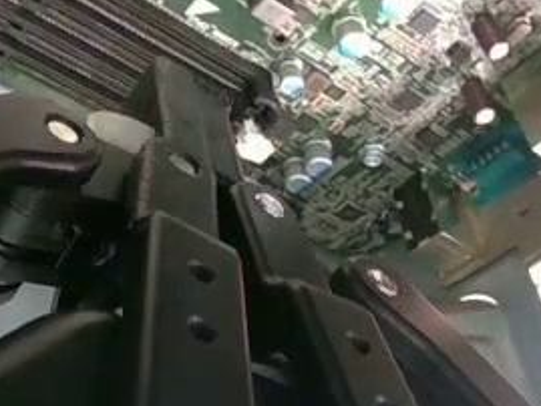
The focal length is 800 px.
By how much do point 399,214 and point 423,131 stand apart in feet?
0.104

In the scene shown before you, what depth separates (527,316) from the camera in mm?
232

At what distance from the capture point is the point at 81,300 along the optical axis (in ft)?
0.361

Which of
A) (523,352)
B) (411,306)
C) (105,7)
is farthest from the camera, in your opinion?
(523,352)

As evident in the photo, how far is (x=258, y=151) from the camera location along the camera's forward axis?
223 millimetres

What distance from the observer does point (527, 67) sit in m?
0.231

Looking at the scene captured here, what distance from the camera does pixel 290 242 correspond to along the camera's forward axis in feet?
0.412

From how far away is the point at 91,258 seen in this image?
0.114 metres

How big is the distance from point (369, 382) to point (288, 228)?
4.0 cm

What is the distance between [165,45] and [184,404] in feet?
0.502

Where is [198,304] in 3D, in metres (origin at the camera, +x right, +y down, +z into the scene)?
(-0.008, 0.011, 0.089)

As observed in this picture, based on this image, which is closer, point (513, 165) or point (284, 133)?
point (284, 133)

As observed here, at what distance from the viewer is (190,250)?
3.87 inches

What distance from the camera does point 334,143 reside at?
0.818ft

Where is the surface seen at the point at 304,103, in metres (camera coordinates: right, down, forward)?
(0.009, -0.029, 0.236)

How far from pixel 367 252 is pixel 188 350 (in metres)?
0.211

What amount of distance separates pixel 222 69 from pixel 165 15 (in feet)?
0.073

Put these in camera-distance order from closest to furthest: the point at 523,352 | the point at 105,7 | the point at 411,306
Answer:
the point at 411,306
the point at 105,7
the point at 523,352

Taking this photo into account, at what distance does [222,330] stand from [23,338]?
21mm

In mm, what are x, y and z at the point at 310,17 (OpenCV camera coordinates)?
(10, -49, 214)

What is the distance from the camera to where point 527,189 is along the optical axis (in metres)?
0.247

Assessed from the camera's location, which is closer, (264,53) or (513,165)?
(264,53)
